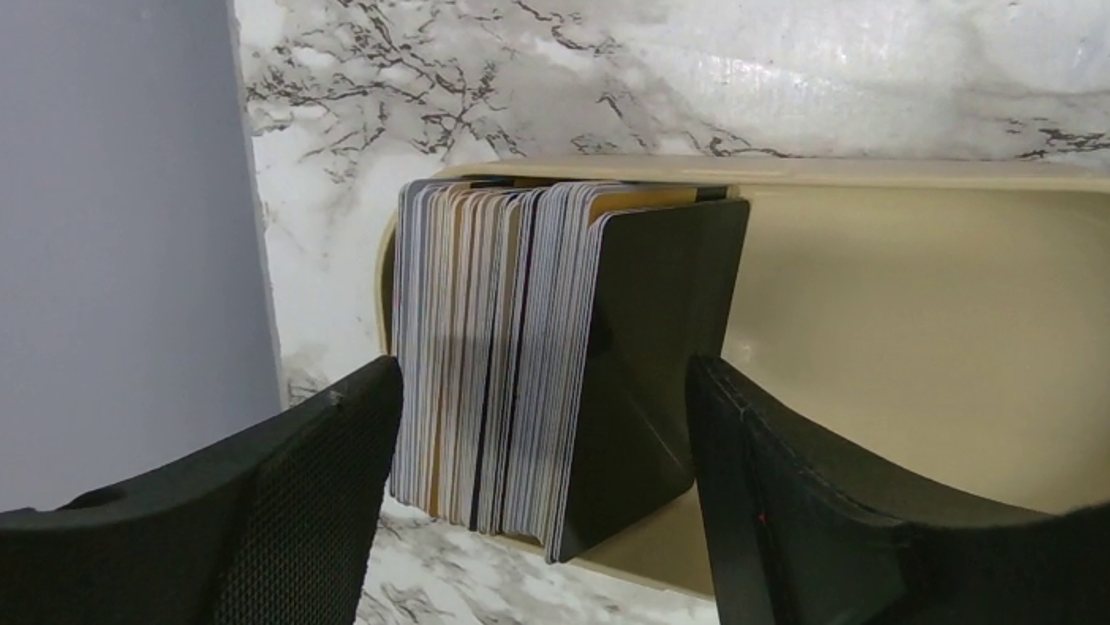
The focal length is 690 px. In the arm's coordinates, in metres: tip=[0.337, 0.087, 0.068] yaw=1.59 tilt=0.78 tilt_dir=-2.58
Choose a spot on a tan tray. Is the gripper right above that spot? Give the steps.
Tan tray: at (987, 312)
Going straight down, the gripper lands at: (543, 370)
Offset right in the image ≈ 0.087 m
Offset up in the image ≈ 0.010 m
Image right, in the arm's axes = (cos(yaw), sin(yaw)) = (cos(1.59), sin(1.59)) = (-0.019, 1.000)
Image up, in the arm's axes = (-sin(yaw), cos(yaw)) = (-1.000, -0.019)
Move = offset right × image right + offset up × image up = 0.087 × (-0.019, 1.000) + 0.010 × (-1.000, -0.019) = (-0.012, 0.087) m
New position = tip + move = (0.337, 0.087) + (-0.012, 0.087) = (0.325, 0.174) m
Distance to move = √((-0.012)² + 0.087²) = 0.088 m
Lined up (within 0.02 m)? 0.088 ≥ 0.02, so no
